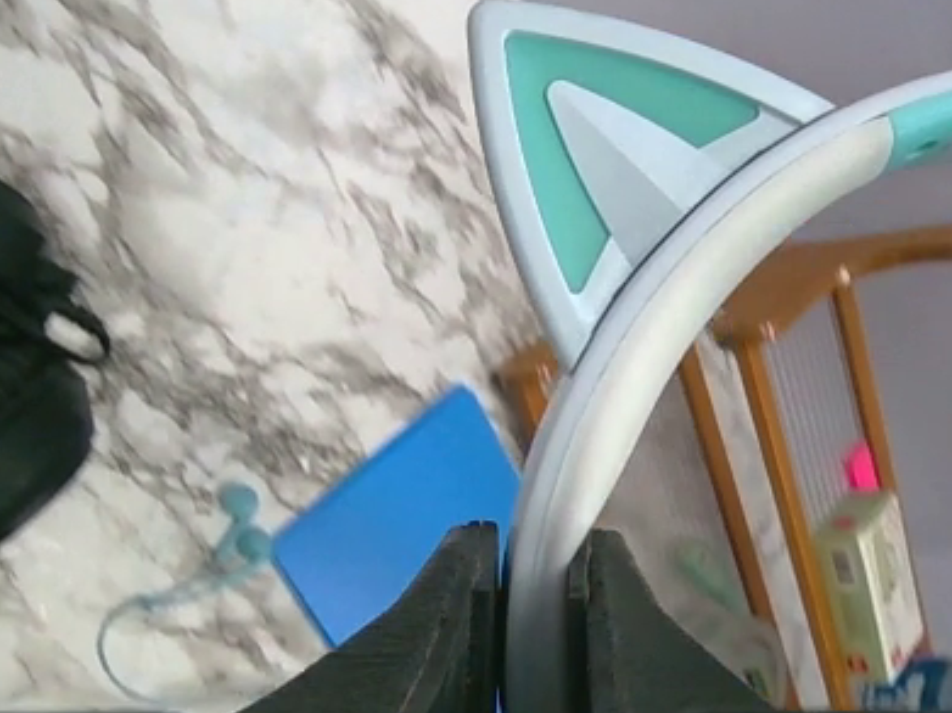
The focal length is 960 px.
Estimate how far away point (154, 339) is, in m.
0.435
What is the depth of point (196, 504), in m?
0.451
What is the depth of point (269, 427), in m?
0.480
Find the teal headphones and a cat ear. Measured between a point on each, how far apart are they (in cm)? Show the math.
Teal headphones: pixel (656, 161), depth ≈ 14.2 cm
Cat ear: pixel (612, 120), depth ≈ 14.2 cm
Difference across the image ≈ 0.9 cm
Depth difference = 14.2 − 14.2 = 0.0 cm
Distance = √(difference across the image² + depth difference²) = √(0.9² + 0.0²) = 0.9 cm
